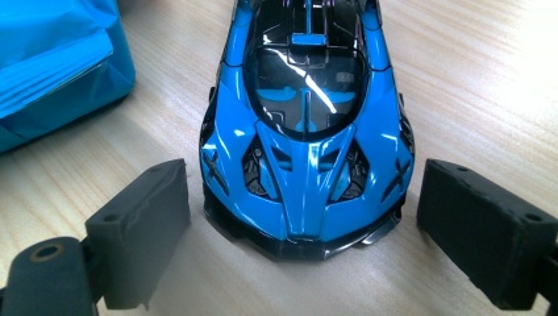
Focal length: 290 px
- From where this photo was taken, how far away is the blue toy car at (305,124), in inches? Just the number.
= 3.3
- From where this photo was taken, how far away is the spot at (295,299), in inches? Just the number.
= 3.5
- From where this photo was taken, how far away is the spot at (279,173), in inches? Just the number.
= 3.1
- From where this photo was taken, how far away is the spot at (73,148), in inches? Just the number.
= 4.6
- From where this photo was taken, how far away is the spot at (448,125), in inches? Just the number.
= 4.7
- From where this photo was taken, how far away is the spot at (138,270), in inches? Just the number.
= 2.5
